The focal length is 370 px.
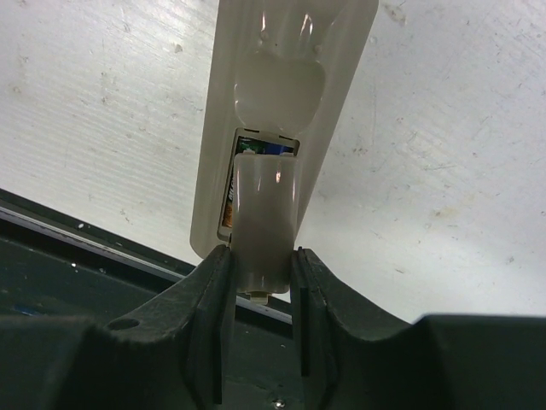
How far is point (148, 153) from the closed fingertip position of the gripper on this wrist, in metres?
0.069

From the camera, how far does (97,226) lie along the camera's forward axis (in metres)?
0.195

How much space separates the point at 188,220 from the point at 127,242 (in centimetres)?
4.1

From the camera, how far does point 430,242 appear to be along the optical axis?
0.193 metres

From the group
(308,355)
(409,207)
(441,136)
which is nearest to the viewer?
(308,355)

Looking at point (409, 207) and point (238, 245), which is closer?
point (238, 245)

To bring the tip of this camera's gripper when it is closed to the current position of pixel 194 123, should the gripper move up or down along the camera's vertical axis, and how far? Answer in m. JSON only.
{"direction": "up", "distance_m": 0.053}

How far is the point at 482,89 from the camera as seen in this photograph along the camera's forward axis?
0.470 feet

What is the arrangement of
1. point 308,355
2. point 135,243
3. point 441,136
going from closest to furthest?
point 308,355, point 441,136, point 135,243

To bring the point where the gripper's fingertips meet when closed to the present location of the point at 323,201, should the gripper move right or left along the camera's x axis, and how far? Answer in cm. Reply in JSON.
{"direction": "right", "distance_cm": 2.9}

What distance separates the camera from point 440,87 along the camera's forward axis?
144 millimetres

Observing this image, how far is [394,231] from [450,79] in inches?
3.06

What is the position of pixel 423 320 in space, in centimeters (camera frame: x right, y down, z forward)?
(1.4, 1.0, 3.4)

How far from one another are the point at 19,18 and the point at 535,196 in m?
0.229

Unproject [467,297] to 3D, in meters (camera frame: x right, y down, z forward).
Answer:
(0.115, 0.055, 0.218)

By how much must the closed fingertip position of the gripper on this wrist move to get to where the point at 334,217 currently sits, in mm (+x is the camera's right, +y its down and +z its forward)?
(35, -12, 36)

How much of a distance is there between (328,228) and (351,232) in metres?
0.013

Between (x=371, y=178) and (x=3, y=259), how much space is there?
21.3cm

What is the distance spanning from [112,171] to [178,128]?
0.042 m

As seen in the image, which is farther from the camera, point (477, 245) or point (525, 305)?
point (525, 305)

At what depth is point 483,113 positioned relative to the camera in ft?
0.490

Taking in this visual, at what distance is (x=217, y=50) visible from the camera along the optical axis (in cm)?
12.2

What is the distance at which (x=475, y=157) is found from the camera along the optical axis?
0.162 m

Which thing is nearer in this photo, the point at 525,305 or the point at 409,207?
the point at 409,207

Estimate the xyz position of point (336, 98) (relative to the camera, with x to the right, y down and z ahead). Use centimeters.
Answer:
(2.2, -3.6, 12.7)

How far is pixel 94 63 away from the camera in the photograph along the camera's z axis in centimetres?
14.3

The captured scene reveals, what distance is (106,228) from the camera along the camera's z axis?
196mm
